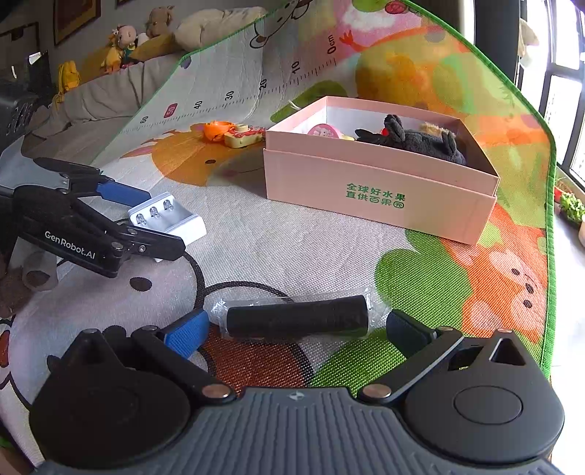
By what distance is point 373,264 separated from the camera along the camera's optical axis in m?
0.19

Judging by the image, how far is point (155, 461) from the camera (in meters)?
0.03

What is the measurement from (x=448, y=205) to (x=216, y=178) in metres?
0.24

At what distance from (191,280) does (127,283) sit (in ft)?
0.18

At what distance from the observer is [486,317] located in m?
0.15

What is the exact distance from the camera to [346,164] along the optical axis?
0.673 feet

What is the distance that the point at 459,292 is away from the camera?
0.559 feet

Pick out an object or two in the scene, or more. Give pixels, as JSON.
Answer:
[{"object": "black cable", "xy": [297, 318]}]

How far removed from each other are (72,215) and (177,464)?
0.495 feet

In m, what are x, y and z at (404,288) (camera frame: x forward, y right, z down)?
(0.175, 0.074, 0.029)

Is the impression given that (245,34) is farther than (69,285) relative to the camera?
Yes

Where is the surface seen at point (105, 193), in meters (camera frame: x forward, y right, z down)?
(0.209, -0.180, -0.050)

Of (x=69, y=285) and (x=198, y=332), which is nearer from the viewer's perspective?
(x=198, y=332)

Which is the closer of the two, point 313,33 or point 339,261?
point 339,261

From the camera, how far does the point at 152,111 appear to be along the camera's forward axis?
688 mm

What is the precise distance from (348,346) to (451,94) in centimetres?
40.5

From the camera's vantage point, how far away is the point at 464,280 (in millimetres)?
178

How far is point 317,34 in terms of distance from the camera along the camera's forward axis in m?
0.44
